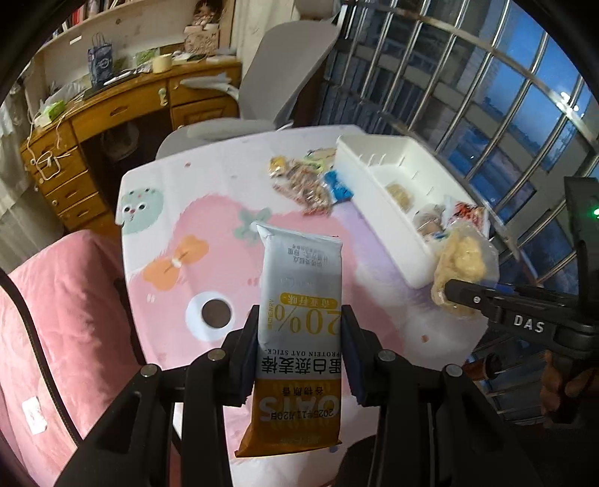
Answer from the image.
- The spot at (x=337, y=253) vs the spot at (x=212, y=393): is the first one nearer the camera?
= no
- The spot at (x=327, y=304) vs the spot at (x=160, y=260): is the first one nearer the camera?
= yes
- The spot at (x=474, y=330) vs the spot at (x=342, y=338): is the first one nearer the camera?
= no
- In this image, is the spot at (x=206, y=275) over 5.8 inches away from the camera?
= yes
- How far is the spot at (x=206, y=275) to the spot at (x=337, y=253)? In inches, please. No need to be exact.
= 10
